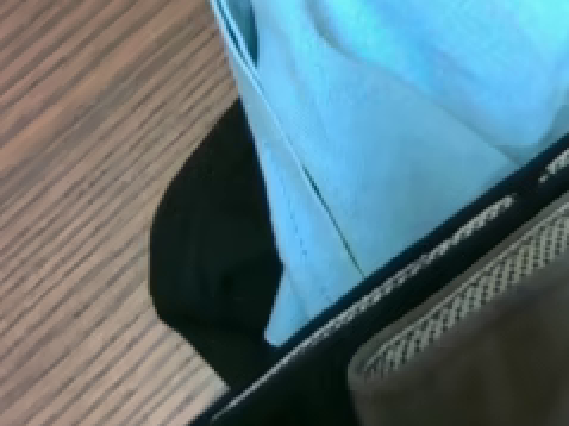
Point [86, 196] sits 20 centimetres from the camera.
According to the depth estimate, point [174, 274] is 18 centimetres from the camera.
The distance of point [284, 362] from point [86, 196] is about 7 centimetres.
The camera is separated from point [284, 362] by 15 centimetres.
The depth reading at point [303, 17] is 17 centimetres.
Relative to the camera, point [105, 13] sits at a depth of 21 centimetres.
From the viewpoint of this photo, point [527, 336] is 14 centimetres away.
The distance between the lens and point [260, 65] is 17 centimetres.
